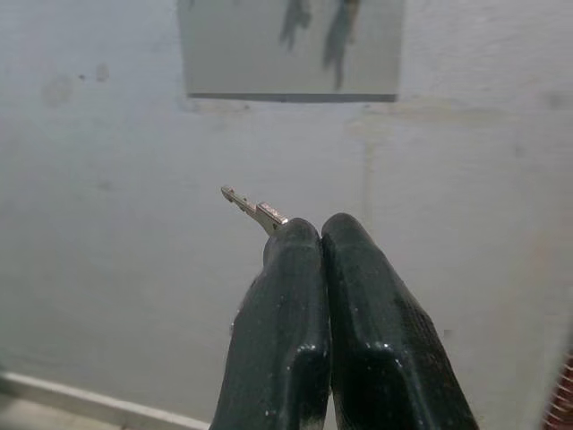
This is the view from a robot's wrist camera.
**Which is farther out, the point at (105, 130) or the point at (302, 61)?**
point at (105, 130)

**Estimate depth: the point at (231, 141). (Unit: millimetres)**
534

**How far does the point at (384, 283) sit from the point at (351, 320), in millimetres?**
10

